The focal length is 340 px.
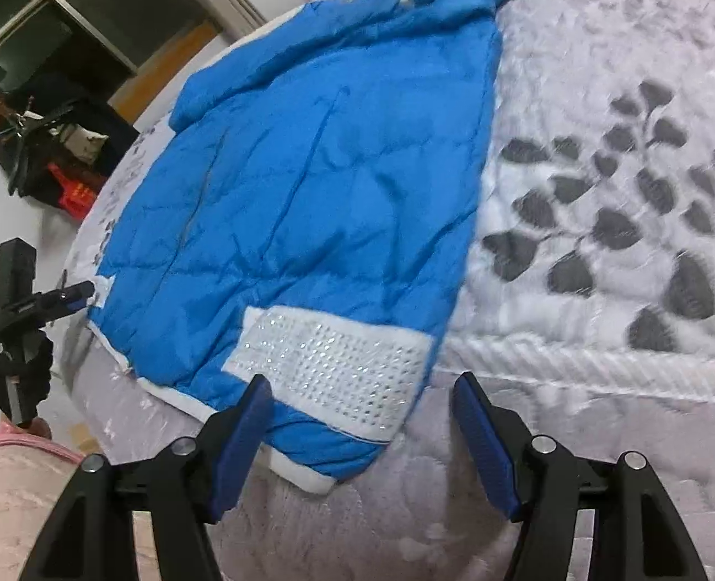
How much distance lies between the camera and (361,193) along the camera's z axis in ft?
0.509

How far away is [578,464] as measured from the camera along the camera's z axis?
0.211ft

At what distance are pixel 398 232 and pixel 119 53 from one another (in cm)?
227.5

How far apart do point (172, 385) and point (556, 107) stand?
277 millimetres

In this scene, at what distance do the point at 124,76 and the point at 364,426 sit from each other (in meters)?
2.271

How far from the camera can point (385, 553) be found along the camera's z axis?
97 mm

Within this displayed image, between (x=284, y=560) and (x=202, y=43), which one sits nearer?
(x=284, y=560)

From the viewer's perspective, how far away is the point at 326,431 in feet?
0.391

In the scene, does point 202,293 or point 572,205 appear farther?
point 202,293

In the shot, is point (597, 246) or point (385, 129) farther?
point (385, 129)

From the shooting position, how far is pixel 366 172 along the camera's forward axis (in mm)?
160

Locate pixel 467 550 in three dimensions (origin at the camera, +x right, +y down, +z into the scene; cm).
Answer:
(3.7, 8.9, 8.5)

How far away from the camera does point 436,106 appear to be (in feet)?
0.531

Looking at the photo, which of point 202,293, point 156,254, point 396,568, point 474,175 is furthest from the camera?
point 156,254

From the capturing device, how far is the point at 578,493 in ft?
0.166

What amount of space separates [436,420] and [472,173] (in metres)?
0.108

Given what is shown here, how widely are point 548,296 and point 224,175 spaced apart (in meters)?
0.232

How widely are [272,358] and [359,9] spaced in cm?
32.3

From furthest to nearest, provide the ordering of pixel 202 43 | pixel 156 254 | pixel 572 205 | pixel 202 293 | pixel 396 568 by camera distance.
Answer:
pixel 202 43 > pixel 156 254 > pixel 202 293 > pixel 572 205 > pixel 396 568

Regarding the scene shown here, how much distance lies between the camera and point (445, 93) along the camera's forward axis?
16.4cm

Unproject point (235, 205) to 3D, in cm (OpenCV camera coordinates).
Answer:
(-7.7, -5.4, 19.9)

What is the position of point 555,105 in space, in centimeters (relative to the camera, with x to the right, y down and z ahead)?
(10.9, -10.2, 14.2)

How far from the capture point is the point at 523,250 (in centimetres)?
12.1
